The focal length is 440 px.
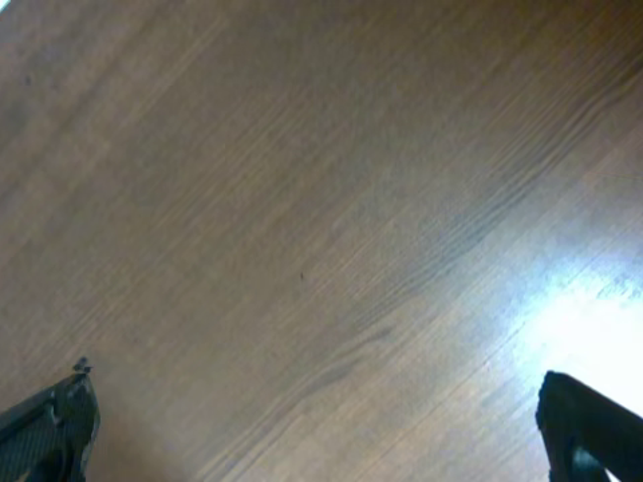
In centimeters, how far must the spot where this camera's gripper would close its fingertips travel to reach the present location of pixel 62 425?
4.8

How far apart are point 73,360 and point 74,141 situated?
0.624ft

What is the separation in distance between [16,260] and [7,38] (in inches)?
7.48

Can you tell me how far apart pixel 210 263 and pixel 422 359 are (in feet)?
0.64

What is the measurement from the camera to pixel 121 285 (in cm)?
36.7

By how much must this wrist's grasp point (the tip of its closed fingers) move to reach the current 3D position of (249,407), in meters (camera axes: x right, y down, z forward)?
(-0.058, 0.109, 0.277)

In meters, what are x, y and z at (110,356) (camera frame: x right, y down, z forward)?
(-0.183, 0.101, 0.370)

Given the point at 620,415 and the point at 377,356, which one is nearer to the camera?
the point at 620,415

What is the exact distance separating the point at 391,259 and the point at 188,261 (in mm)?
172

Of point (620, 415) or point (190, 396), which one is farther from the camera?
point (190, 396)

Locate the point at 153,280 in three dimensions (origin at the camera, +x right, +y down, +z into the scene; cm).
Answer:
(-14.4, 3.4, 36.7)

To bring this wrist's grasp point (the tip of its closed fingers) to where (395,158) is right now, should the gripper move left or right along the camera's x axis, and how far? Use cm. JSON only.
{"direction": "right", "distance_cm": 6.5}

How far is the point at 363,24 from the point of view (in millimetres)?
356

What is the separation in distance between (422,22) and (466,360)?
0.28 m

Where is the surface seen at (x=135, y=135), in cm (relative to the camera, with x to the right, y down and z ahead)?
(-15.7, -8.9, 36.1)

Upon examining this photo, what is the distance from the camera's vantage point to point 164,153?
36.1 cm

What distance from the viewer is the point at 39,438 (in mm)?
74

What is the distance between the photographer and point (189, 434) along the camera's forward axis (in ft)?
1.22

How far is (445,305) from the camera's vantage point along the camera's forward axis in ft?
1.20

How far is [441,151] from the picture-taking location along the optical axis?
36.1cm

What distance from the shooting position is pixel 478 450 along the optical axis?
373mm

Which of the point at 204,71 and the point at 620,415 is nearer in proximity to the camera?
the point at 620,415

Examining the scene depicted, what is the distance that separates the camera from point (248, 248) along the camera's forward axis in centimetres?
36.5

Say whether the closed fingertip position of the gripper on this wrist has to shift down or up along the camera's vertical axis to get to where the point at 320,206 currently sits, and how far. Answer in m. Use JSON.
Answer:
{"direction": "up", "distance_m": 0.063}

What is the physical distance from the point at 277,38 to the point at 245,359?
27.1 cm
